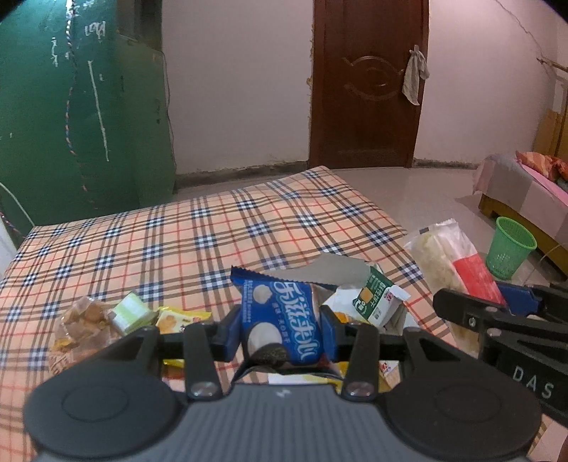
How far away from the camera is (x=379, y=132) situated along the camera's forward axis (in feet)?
5.515

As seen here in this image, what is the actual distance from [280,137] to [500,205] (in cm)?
151.3

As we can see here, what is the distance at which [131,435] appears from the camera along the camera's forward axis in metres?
0.039

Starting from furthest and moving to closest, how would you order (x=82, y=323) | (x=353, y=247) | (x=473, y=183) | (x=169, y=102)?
(x=473, y=183) → (x=169, y=102) → (x=353, y=247) → (x=82, y=323)

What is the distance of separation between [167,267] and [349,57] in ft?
5.334

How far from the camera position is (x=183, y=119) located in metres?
1.267

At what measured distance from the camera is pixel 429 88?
1.535m

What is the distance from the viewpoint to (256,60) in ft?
3.905

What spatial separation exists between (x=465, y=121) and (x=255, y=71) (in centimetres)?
193.8

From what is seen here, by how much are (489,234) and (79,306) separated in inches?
71.72

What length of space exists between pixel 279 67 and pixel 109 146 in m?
1.111

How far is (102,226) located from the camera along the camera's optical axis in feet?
1.624

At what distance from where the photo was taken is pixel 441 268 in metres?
0.140

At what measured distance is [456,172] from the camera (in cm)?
202.1

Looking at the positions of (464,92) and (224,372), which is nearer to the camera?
(224,372)

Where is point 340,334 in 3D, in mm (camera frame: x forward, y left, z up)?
(103, -24, -35)

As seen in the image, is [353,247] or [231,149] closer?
[353,247]

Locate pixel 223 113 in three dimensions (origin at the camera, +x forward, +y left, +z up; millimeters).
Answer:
(1330, 333, 761)

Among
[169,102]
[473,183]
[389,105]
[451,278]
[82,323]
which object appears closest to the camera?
[451,278]

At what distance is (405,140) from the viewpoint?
1.779 metres

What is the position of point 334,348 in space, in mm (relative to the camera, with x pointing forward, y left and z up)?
(98, -21, -40)

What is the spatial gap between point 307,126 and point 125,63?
1.215 meters

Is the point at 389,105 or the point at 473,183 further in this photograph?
the point at 389,105
